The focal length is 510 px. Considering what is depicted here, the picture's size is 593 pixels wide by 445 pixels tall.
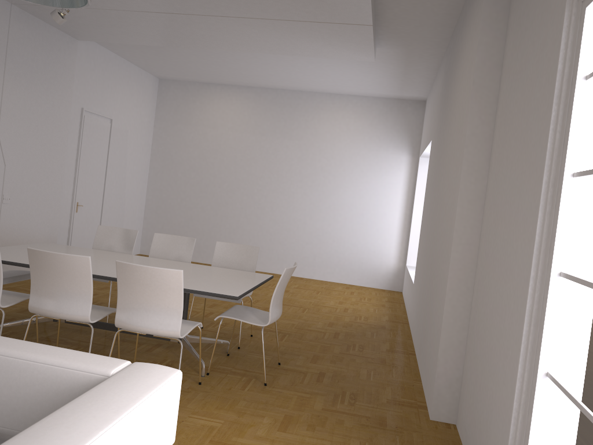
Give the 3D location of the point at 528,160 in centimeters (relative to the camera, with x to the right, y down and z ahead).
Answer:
(118, -26, 262)

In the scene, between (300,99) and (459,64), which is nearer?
(459,64)

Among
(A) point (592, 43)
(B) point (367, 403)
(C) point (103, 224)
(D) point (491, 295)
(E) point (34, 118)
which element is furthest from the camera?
(C) point (103, 224)

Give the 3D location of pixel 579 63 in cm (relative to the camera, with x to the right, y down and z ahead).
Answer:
(114, -60, 207)

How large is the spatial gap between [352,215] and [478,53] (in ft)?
19.8

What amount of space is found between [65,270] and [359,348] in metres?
3.08

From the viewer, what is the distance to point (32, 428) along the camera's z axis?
1.24 m

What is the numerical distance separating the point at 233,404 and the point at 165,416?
2054 mm

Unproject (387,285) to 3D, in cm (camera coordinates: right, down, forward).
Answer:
(167, 135, 945)

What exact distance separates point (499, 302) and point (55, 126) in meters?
6.27

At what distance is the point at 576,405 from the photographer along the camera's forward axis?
1.78 m

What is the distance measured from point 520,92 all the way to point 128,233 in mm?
4182

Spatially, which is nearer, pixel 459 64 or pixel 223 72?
pixel 459 64

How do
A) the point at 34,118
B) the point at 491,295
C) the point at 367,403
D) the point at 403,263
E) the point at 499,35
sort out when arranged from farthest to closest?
the point at 403,263 → the point at 34,118 → the point at 367,403 → the point at 499,35 → the point at 491,295

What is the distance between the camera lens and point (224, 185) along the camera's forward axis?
9.96 meters

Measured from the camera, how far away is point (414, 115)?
935 cm

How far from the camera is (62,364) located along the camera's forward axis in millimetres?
1686

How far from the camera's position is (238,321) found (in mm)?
5853

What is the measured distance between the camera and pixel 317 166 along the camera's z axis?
9649 millimetres

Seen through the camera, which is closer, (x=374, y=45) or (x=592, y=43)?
(x=592, y=43)

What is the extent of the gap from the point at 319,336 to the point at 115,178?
205 inches

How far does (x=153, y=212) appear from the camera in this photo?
10212 mm

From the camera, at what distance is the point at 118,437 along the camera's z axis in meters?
1.33
